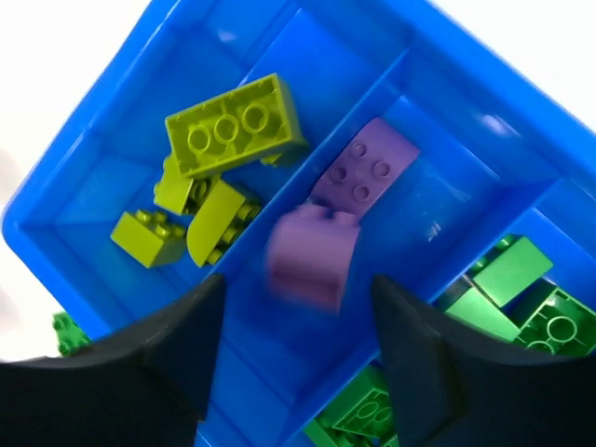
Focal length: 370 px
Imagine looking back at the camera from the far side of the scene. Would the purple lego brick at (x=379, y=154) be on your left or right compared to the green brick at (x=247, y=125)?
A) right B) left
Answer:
B)
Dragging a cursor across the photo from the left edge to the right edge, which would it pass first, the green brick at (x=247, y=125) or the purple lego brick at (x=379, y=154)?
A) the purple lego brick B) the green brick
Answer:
B)
